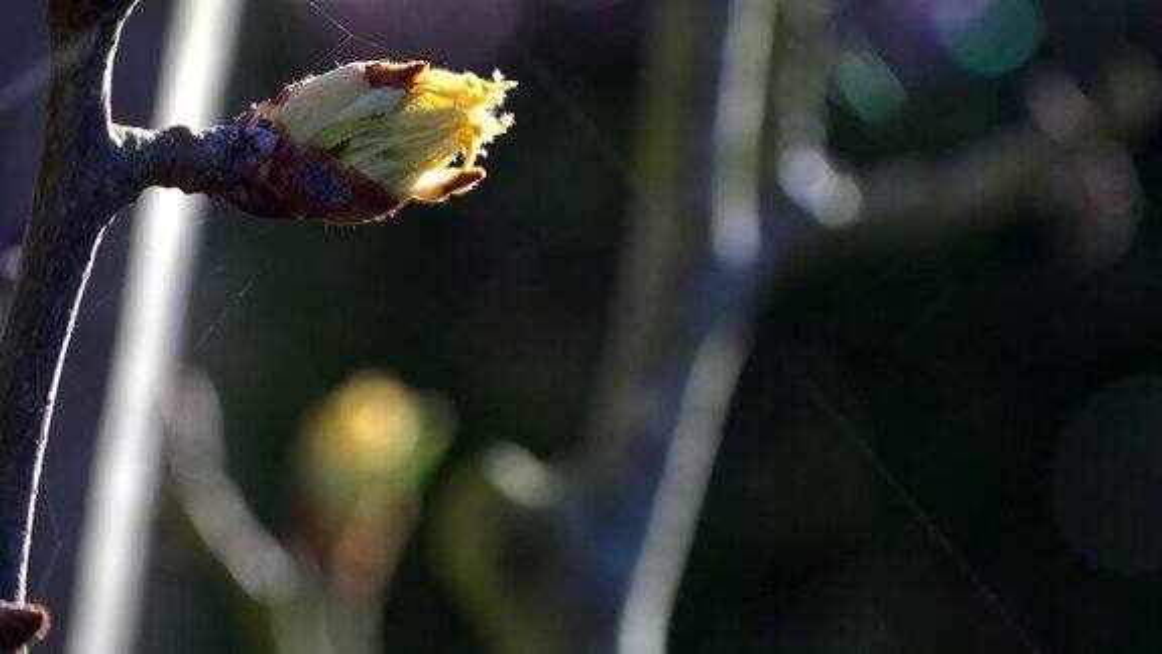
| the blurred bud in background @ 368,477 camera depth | 0.29 meters. |
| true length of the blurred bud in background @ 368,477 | 0.02 meters. |
